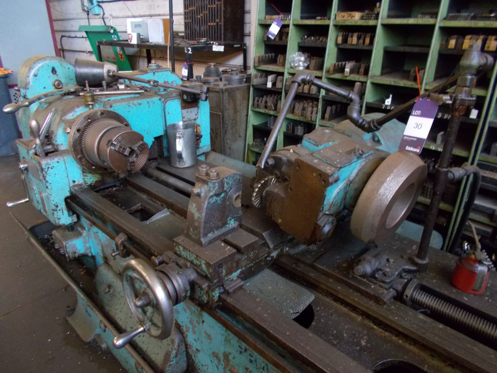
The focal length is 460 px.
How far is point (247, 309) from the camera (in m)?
1.119
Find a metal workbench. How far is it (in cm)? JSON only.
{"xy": [179, 44], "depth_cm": 296.7}
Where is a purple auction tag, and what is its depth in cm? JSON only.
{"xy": [419, 126], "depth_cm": 121.1}
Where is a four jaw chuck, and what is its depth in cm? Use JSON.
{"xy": [107, 143], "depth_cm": 150.9}
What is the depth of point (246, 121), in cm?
316.9
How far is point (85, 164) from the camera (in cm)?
163.6
